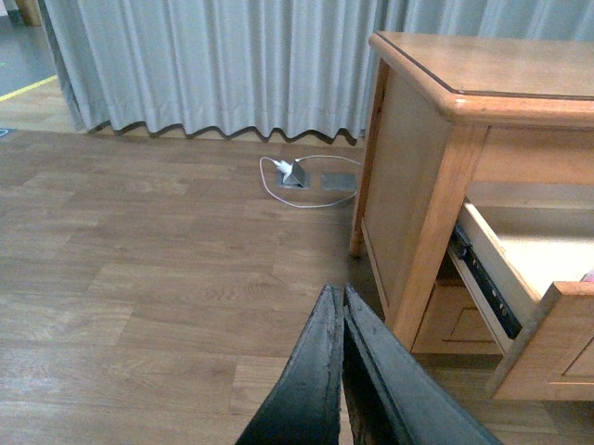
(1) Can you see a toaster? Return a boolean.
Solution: false
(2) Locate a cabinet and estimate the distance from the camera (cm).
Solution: <418, 177>, 46 centimetres
